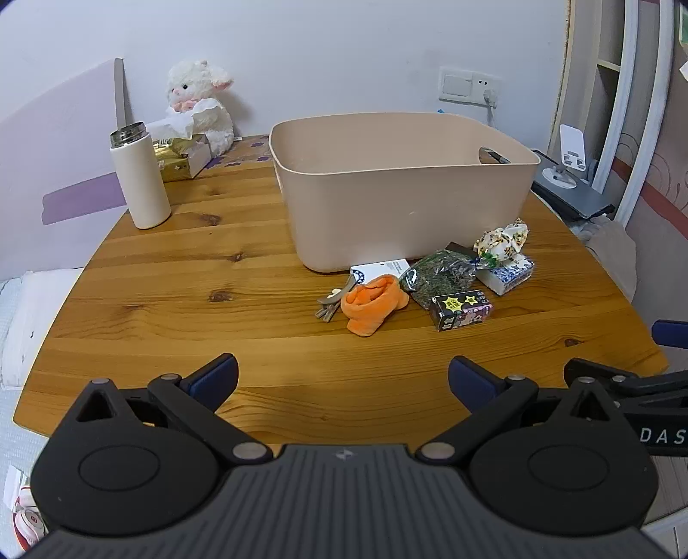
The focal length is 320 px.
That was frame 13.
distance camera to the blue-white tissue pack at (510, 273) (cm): 30.1
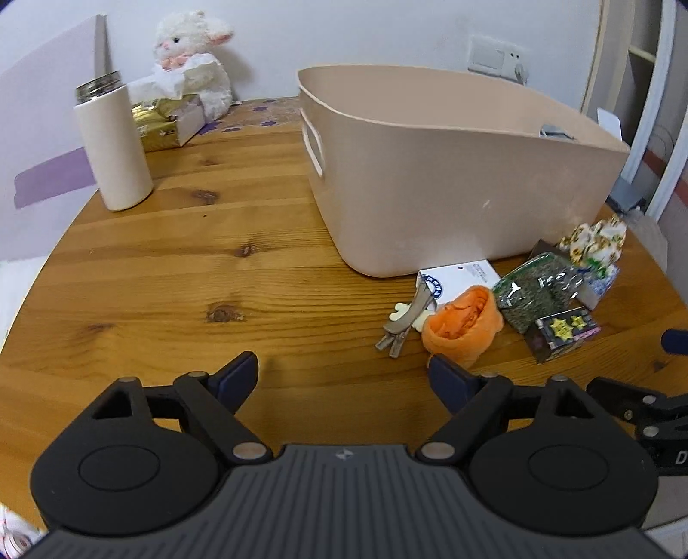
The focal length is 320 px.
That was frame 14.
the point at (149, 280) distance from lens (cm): 22.3
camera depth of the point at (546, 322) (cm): 17.6
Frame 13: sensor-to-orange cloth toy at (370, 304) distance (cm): 26.5
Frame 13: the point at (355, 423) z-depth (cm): 21.5
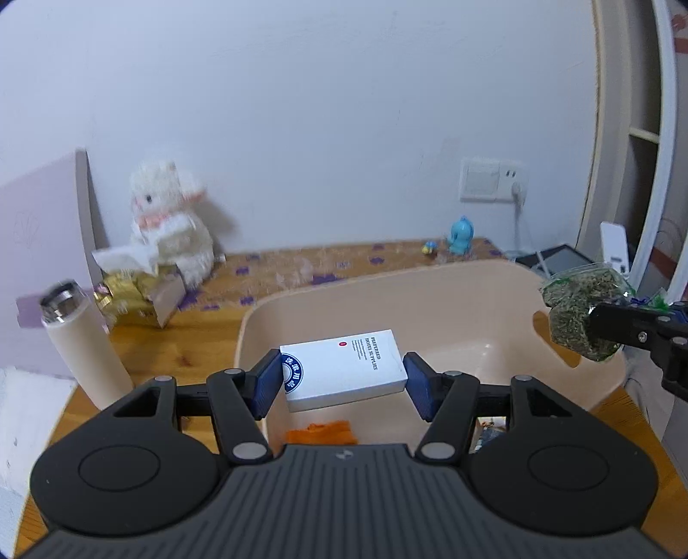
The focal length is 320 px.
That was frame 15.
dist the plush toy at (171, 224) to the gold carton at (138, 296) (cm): 13.1
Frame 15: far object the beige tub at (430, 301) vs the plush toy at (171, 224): plush toy
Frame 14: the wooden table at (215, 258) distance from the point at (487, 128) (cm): 35.7
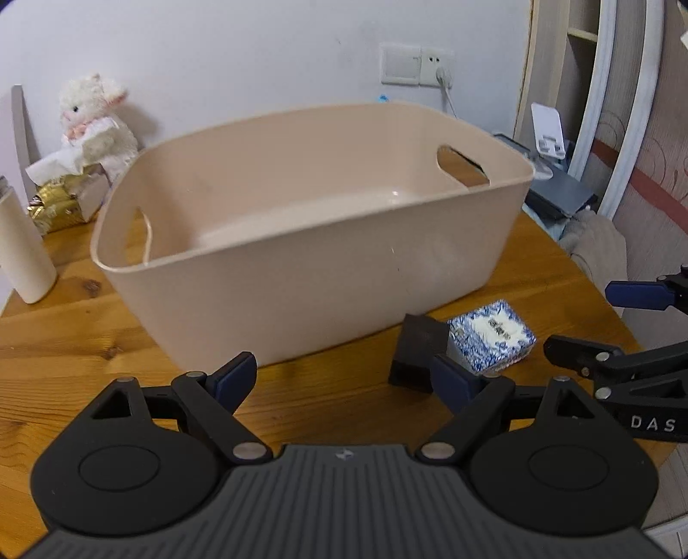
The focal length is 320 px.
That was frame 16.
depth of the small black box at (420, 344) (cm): 19.5
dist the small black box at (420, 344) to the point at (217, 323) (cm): 12.1
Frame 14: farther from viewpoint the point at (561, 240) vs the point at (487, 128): point at (487, 128)
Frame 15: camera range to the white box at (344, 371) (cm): 13.9
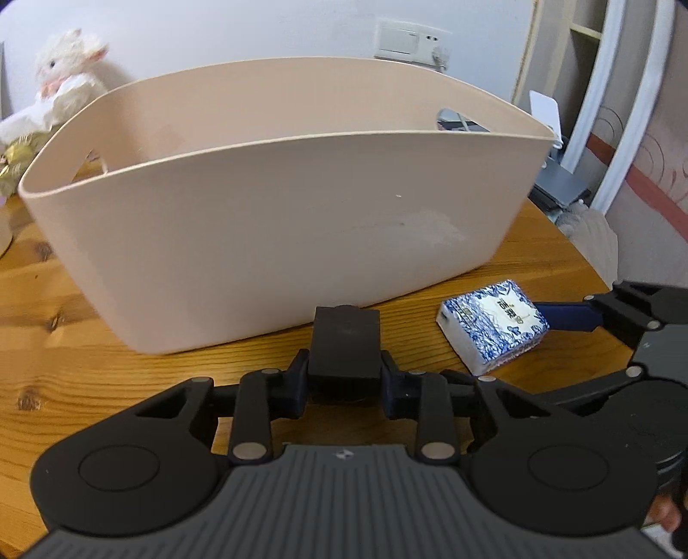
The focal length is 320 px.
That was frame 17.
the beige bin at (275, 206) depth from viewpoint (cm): 10.2
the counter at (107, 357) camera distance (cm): 15.1
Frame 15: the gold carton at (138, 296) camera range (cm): 41.5
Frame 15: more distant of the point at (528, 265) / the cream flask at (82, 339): point at (528, 265)
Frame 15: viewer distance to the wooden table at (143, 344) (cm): 39.5
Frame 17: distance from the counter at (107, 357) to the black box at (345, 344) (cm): 14.6
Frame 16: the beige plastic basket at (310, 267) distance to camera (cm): 14.9
